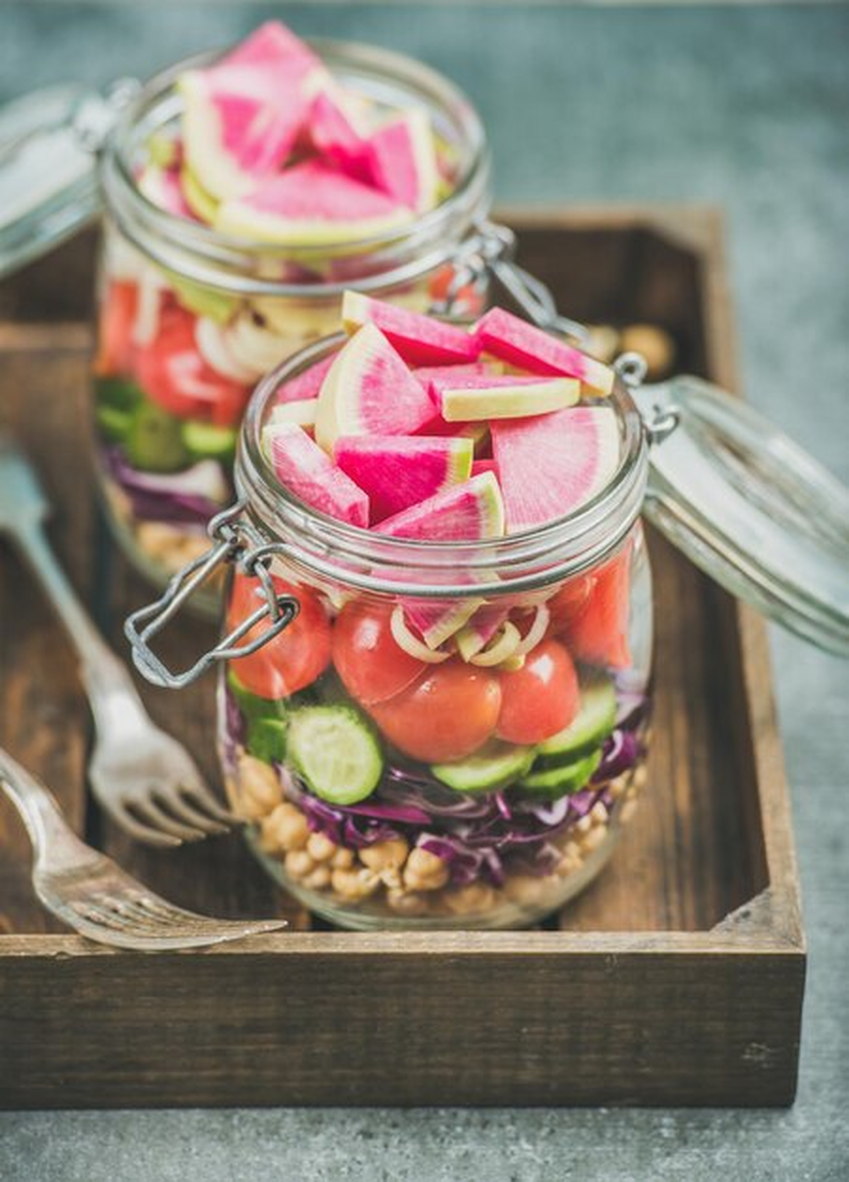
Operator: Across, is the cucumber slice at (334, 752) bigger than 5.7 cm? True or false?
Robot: false
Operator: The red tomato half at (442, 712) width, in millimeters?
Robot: about 28 mm
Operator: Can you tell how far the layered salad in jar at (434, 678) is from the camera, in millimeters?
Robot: about 641 mm
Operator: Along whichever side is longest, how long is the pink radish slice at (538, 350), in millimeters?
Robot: about 35 mm
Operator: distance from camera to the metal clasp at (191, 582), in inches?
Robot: about 25.6 in
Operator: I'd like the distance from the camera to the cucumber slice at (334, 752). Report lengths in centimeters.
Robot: about 65.4 cm
